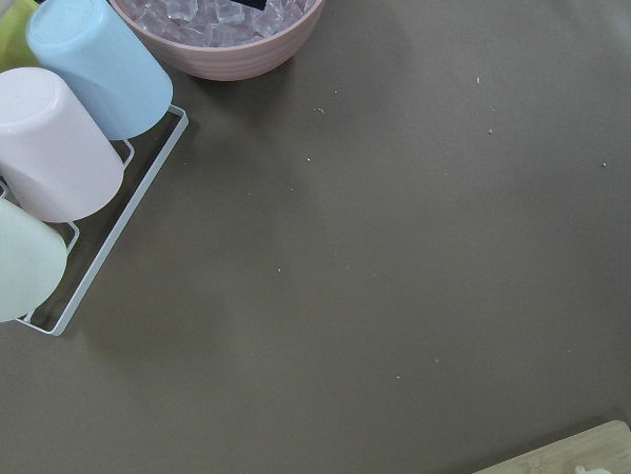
Q: What depth would a depth sensor at the camera report for pixel column 130, row 419 in centimetres?
A: Around 38.6 centimeters.
Q: What distance separates pixel column 405, row 272 from the camera in centimetres?
A: 43.2 centimeters.
Q: Which one is more in the foreground, pixel column 204, row 169 or pixel column 311, row 442?
A: Pixel column 311, row 442, I think.
Q: Tell me the distance from the viewpoint to pixel column 481, row 228. (in centimetres)
A: 44.9 centimeters from the camera.
Q: Work out how far pixel column 593, row 280 is from the camera's viewpoint. (in centimetres)
A: Pixel column 593, row 280 sits about 43.6 centimeters away.
Q: Could you work out the distance between pixel column 405, row 272 and pixel column 481, row 228 in centimetres?
A: approx 8.5 centimeters
Q: In this picture, how far from the camera is pixel column 174, row 189 in centimetres?
A: Around 45.1 centimeters.
